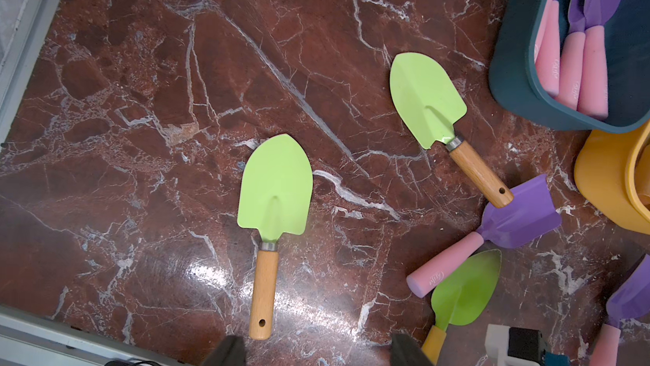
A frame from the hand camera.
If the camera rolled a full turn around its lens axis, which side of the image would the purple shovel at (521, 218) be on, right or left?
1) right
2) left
1
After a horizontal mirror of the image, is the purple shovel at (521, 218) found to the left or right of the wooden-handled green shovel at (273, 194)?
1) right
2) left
2
